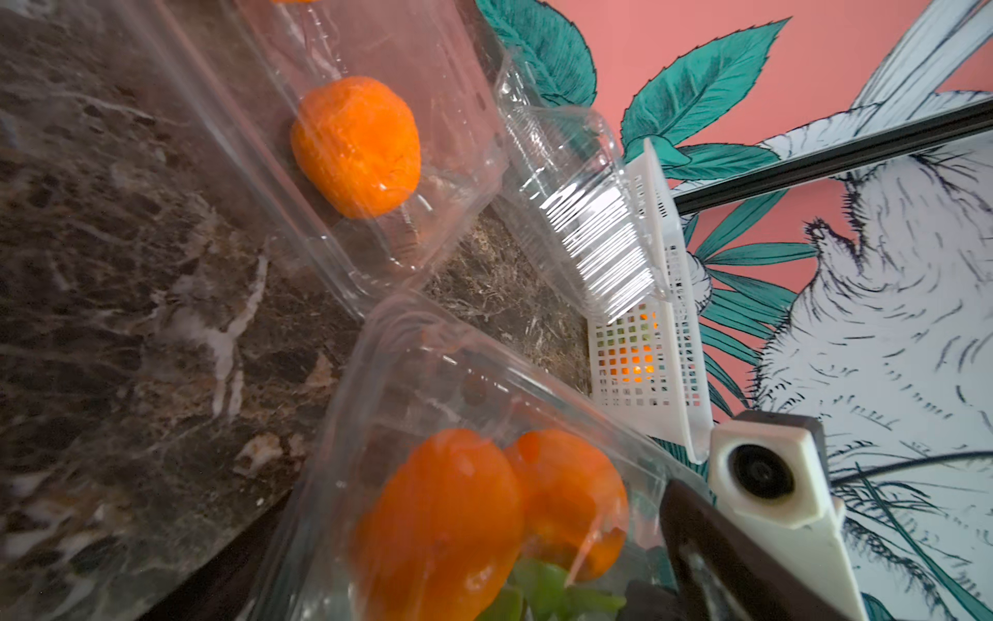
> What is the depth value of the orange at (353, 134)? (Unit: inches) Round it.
Maybe 6 inches.
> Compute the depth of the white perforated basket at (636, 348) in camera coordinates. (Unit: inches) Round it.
Estimated at 15 inches.
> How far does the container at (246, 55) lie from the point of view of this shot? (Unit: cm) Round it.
About 15 centimeters.
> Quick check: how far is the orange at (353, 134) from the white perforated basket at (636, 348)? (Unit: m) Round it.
They're about 0.34 meters apart.
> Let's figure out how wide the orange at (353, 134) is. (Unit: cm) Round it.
About 5 centimeters, judging by the image.
